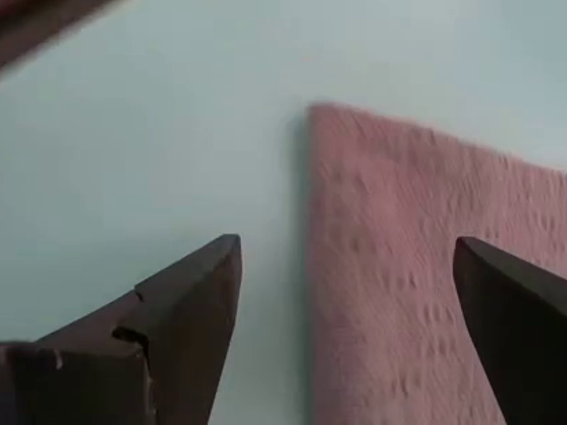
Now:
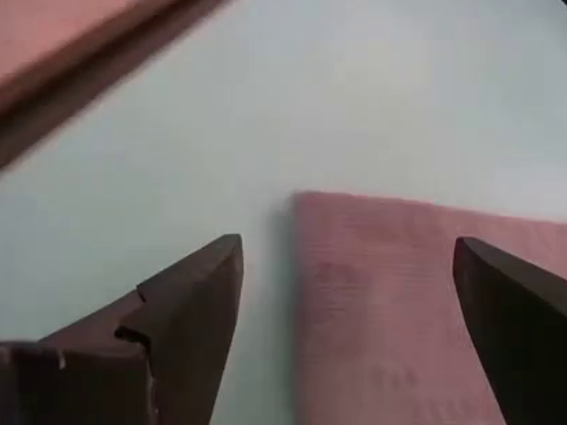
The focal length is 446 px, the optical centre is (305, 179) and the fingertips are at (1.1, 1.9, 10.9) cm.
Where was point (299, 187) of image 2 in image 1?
[315, 97]
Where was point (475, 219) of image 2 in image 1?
[482, 155]
